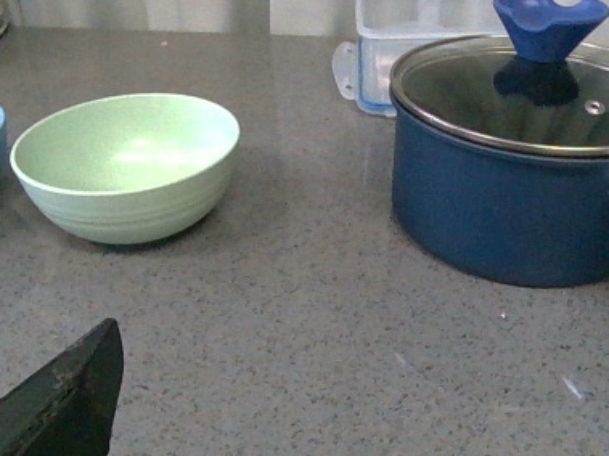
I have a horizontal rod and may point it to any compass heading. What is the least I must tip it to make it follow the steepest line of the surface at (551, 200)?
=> ~86°
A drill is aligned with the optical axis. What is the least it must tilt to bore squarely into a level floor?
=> ~56°
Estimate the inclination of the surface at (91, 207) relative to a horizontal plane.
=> ~78°
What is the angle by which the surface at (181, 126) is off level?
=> ~68°
